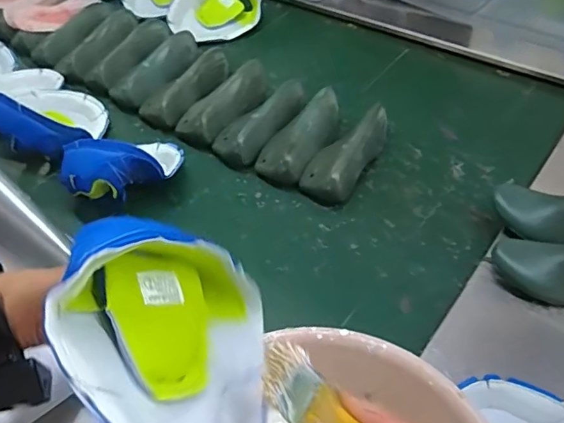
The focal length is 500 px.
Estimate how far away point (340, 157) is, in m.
0.789
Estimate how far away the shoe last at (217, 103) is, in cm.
93.5
